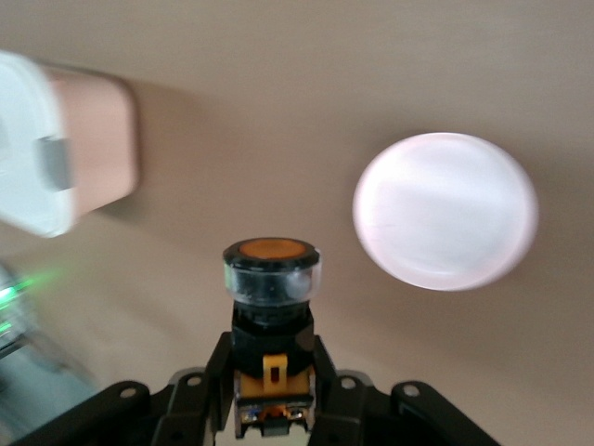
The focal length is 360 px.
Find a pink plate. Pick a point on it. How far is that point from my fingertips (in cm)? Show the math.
Where the fingertips would meet: pixel (275, 355), depth ≈ 16.4 cm
Pink plate: pixel (445, 210), depth ≈ 40.5 cm
Forward = object depth - fingertip depth = 40.5 - 16.4 = 24.1 cm
Right of the fingertips ≈ 17.6 cm
Down from the fingertips ≈ -7.6 cm
Total distance = sqrt(forward^2 + right^2 + down^2) = sqrt(24.1^2 + 17.6^2 + (-7.6)^2) = 30.8 cm
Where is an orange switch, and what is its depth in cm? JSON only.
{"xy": [271, 280], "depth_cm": 12.5}
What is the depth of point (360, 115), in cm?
41.8
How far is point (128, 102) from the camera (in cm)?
55.4
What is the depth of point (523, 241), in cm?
37.3
